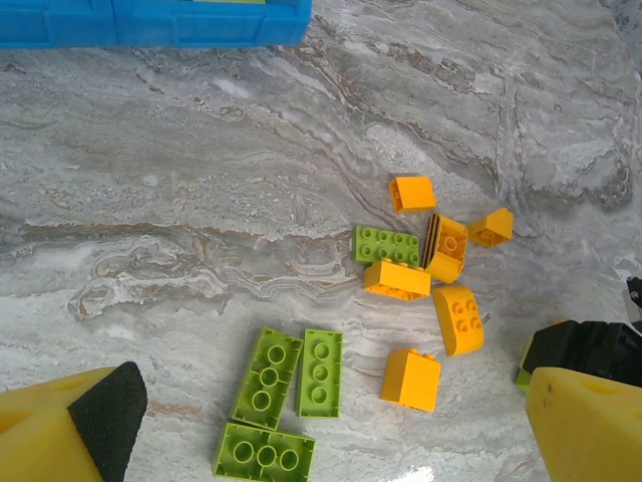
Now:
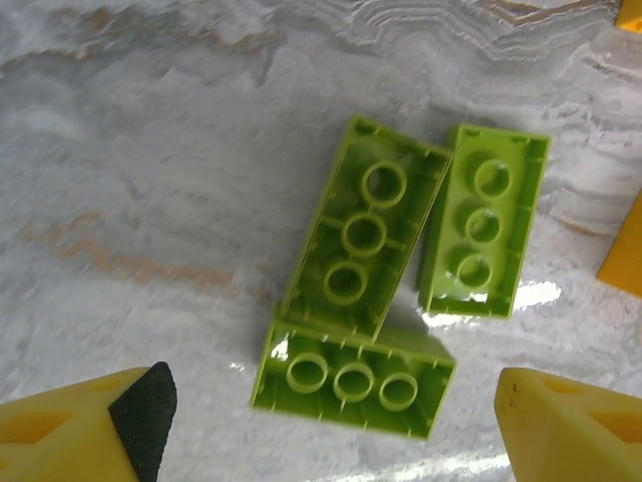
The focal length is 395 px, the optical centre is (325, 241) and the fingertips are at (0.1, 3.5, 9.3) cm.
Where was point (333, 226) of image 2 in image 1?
[255, 373]
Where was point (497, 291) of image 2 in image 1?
[331, 406]
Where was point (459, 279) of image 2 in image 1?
[313, 400]
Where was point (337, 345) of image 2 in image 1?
[258, 434]
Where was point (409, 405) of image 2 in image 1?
[294, 468]
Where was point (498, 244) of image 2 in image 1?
[328, 381]
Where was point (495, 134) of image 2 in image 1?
[320, 332]
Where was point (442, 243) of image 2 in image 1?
[303, 382]
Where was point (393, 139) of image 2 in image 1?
[279, 335]
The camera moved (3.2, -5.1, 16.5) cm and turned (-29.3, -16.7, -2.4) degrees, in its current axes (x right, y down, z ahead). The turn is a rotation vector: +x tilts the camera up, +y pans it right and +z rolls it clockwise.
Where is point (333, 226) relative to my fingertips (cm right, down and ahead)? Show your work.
Same point in image 1: (255, 373)
Lens distortion: small
With the camera's turn undone = (255, 373) rotated by (29.3, 16.7, 2.4) degrees = (373, 163)
Parallax in y = 163 − 226 = -63 px
Pixels from centre = 163 − 241 = -78 px
Depth = (focal length × move down − pixels from centre × move ahead) ÷ parallax = (395 × (-5.1) − (-78) × 16.5) ÷ (-63) = (-2014.5 − (-1287)) ÷ (-63) = -727.5 ÷ (-63) = 11.5 cm
Right of the camera = (x − centre x) × depth ÷ focal length = (333 − 325) × 11.5 ÷ 395 = 0.2 cm
Down from the camera = (y − centre y) × depth ÷ focal length = (226 − 241) × 11.5 ÷ 395 = -0.4 cm
From the fingertips = (right, down, depth) − fingertips = (0.2, -0.4, 11.5) − (0.1, 3.5, 9.3) = (0.1, -3.9, 2.2) cm
Between the fingers? no
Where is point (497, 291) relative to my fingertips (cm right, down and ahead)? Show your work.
Same point in image 1: (331, 406)
Lens distortion: small
With the camera's turn undone = (331, 406) rotated by (29.3, 16.7, 2.4) degrees = (445, 199)
Parallax in y = 199 − 291 = -92 px
Pixels from centre = 199 − 241 = -42 px
Depth = (focal length × move down − pixels from centre × move ahead) ÷ parallax = (395 × (-5.1) − (-42) × 16.5) ÷ (-92) = (-2014.5 − (-693)) ÷ (-92) = -1321.5 ÷ (-92) = 14.4 cm
Right of the camera = (x − centre x) × depth ÷ focal length = (497 − 325) × 14.4 ÷ 395 = 6.3 cm
Down from the camera = (y − centre y) × depth ÷ focal length = (291 − 241) × 14.4 ÷ 395 = 1.8 cm
From the fingertips = (right, down, depth) − fingertips = (6.3, 1.8, 14.4) − (0.1, 3.5, 9.3) = (6.2, -1.7, 5.1) cm
Between the fingers? no
